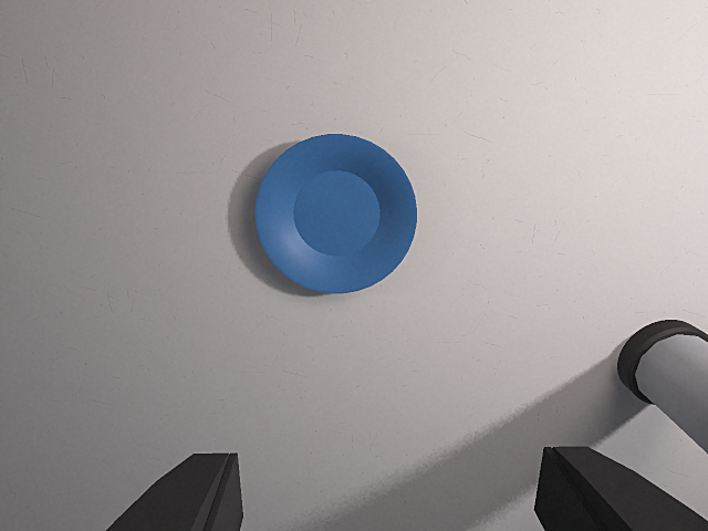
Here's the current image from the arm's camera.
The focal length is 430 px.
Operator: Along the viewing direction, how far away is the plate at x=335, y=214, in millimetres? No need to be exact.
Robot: Approximately 385 mm.
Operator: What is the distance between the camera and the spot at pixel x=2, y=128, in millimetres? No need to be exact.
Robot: Approximately 360 mm.
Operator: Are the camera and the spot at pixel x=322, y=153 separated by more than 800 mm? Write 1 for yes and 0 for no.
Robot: 0
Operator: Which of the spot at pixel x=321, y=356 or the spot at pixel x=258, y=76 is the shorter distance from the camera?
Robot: The spot at pixel x=258, y=76.
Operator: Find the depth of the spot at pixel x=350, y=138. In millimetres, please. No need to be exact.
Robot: Approximately 349 mm.
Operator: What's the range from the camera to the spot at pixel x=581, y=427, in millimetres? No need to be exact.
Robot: Approximately 469 mm.
